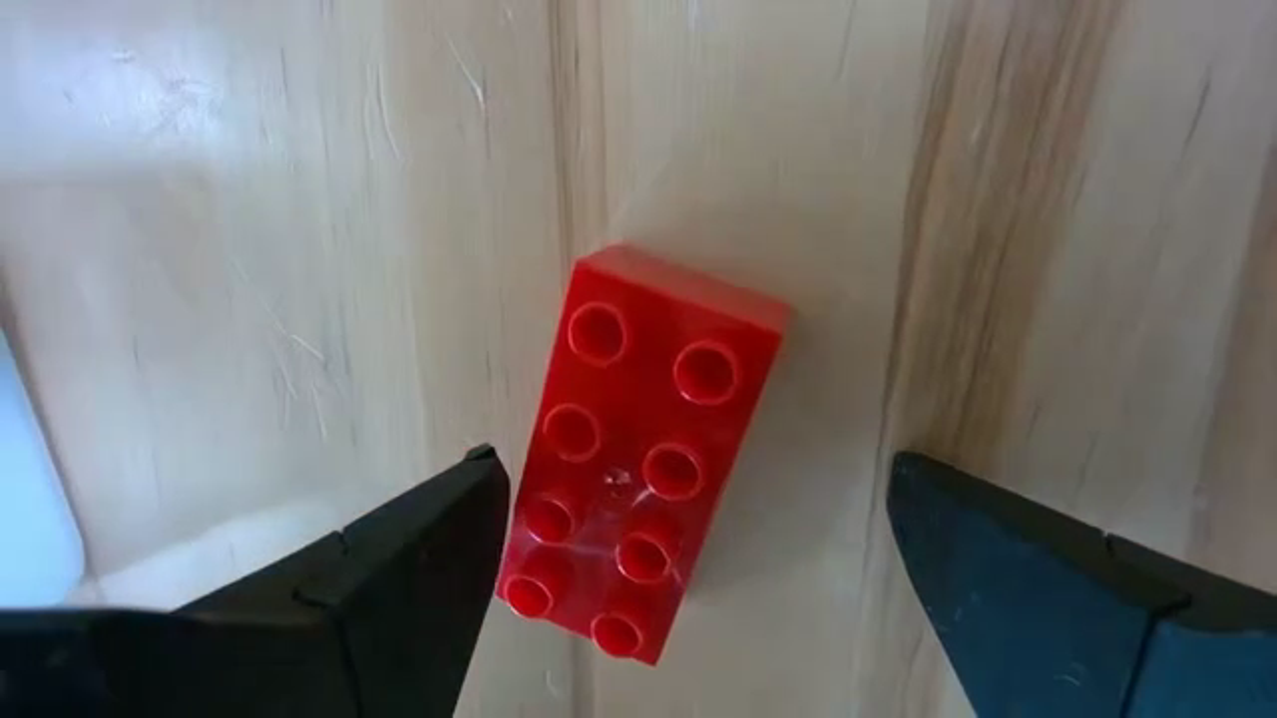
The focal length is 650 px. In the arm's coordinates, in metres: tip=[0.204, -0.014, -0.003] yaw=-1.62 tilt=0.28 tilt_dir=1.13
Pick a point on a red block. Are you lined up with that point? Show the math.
Red block: at (667, 342)
Going straight down, the gripper lands at: (704, 477)
Error right in the picture: about -0.003 m
Error up in the picture: about 0.026 m
Picture right, in the arm's axes = (cos(yaw), sin(yaw)) = (cos(-1.62), sin(-1.62)) = (-0.049, -0.999)
Picture up, in the arm's axes = (-sin(yaw), cos(yaw)) = (0.999, -0.049)
Move = error right * picture right + error up * picture up = -0.003 * (-0.049, -0.999) + 0.026 * (0.999, -0.049) = (0.026, 0.002) m
New position = tip + move = (0.204, -0.014) + (0.026, 0.002) = (0.230, -0.012) m
Length of the move = sqrt(0.026^2 + 0.002^2) = 0.026 m
Lined up (within 0.02 m)? 0.026 >= 0.02, so no
